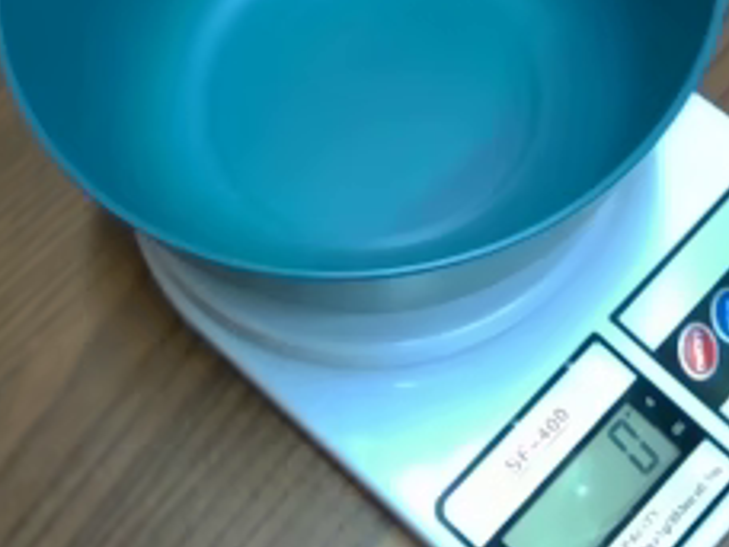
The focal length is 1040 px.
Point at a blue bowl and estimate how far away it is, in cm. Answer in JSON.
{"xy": [359, 33], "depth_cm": 29.8}
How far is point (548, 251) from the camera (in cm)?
25.7
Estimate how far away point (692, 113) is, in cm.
30.3
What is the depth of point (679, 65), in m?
0.23
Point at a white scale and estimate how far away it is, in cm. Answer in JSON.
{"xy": [570, 411], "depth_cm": 28.1}
